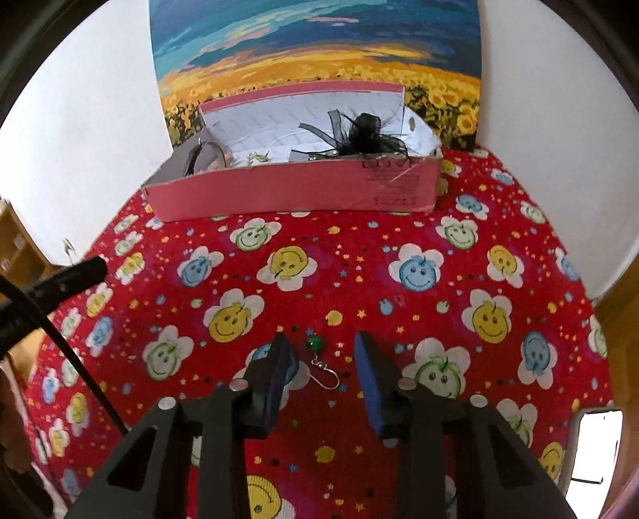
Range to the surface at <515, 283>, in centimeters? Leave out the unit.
13.5
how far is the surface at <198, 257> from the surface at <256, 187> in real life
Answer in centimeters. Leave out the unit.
7.3
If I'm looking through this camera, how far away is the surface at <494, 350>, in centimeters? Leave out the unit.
11.1
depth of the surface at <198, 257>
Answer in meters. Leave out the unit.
0.178
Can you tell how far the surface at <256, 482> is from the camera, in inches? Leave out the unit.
3.2
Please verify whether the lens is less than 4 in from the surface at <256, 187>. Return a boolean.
False
